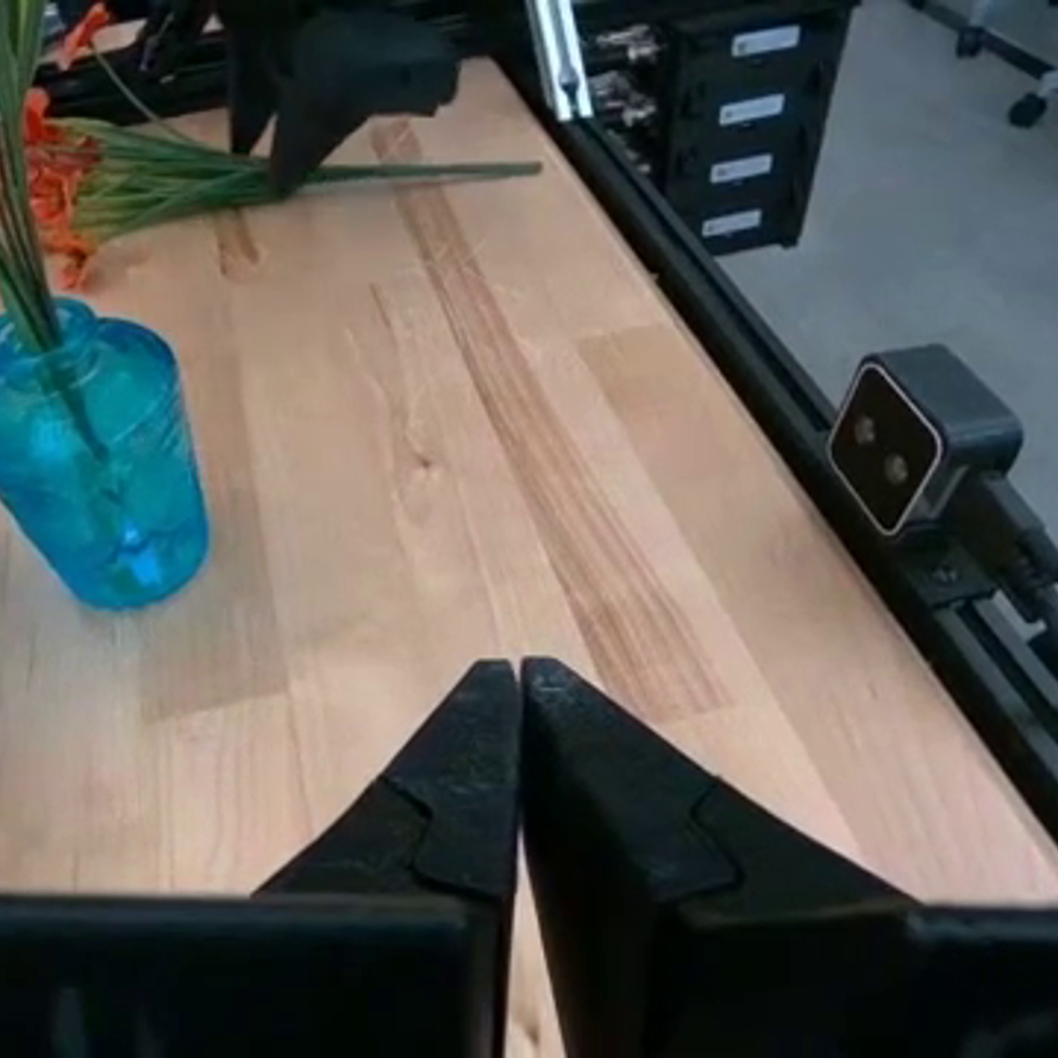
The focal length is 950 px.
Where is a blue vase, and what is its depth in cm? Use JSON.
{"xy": [69, 421], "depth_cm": 27.8}
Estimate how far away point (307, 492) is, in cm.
36.4
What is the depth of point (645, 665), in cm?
29.8
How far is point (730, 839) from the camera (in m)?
0.064
